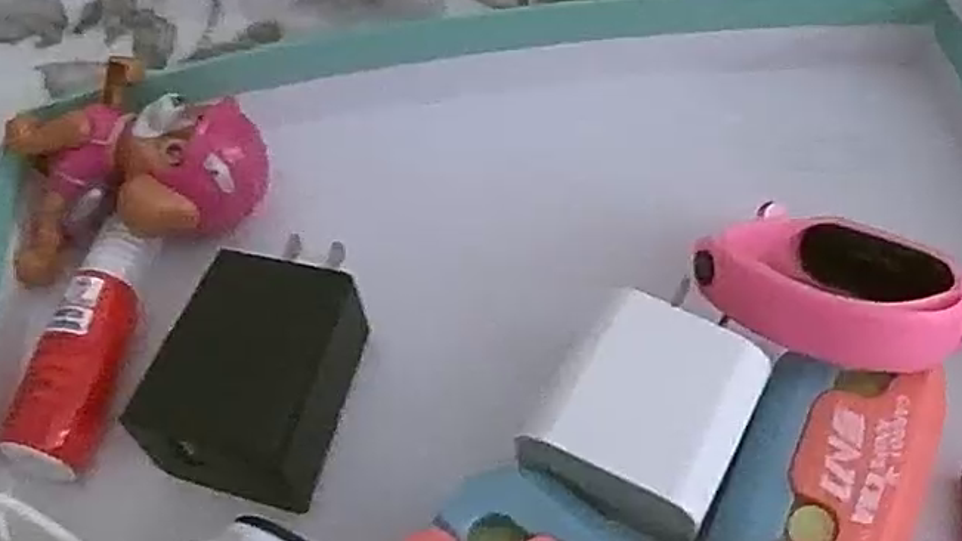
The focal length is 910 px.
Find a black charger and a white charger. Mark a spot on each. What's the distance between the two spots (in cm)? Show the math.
Black charger: at (253, 380), depth ≈ 18.8 cm
White charger: at (649, 413), depth ≈ 18.3 cm
Difference across the image ≈ 8.4 cm
Depth difference = 18.8 - 18.3 = 0.5 cm
Distance = √(difference across the image² + depth difference²) = √(8.4² + 0.5²) = 8.4 cm
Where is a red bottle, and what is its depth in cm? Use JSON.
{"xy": [73, 380], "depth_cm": 20.1}
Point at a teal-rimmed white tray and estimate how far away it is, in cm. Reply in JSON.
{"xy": [875, 127], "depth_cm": 25.2}
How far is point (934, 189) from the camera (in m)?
0.242
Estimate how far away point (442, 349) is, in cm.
22.2
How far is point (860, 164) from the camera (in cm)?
24.6
